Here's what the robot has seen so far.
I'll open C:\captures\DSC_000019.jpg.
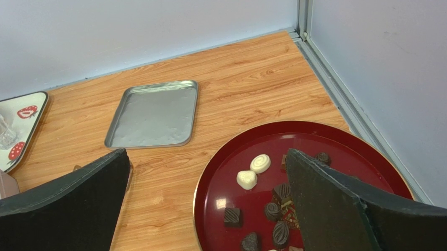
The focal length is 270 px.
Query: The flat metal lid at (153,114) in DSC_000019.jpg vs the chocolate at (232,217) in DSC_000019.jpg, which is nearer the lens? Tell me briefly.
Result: It's the chocolate.
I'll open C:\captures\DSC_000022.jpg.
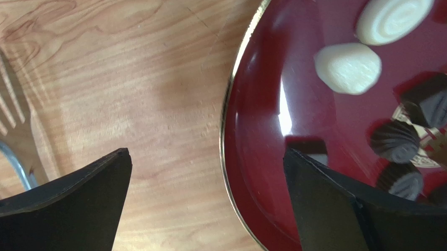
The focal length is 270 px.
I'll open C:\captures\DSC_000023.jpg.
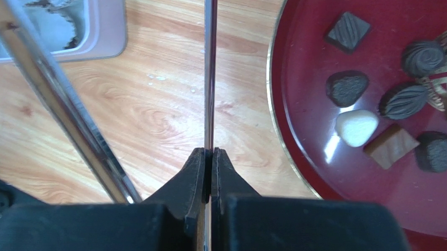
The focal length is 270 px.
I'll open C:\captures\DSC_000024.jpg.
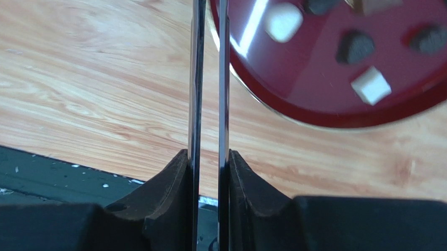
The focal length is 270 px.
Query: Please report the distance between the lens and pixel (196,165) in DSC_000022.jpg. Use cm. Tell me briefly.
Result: I'd estimate 20.4 cm.
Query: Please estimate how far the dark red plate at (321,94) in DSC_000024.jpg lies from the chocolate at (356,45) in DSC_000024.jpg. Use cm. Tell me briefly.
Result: It comes to 6.0 cm.
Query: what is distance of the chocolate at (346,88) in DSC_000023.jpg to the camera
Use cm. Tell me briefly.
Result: About 22.6 cm.
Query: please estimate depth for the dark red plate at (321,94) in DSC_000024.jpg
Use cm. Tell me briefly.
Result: Roughly 29.4 cm from the viewpoint.
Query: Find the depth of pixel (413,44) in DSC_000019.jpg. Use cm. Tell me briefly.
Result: About 39.2 cm.
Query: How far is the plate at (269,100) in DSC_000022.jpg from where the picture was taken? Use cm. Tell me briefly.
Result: Around 18.2 cm.
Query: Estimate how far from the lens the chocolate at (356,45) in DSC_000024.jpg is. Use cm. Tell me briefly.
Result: I'd estimate 25.3 cm.
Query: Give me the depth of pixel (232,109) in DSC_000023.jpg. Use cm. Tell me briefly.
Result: About 27.1 cm.
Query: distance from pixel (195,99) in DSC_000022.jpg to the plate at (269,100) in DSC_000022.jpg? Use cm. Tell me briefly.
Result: Roughly 5.0 cm in a straight line.
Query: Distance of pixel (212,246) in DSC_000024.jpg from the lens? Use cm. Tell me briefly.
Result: 37.6 cm.
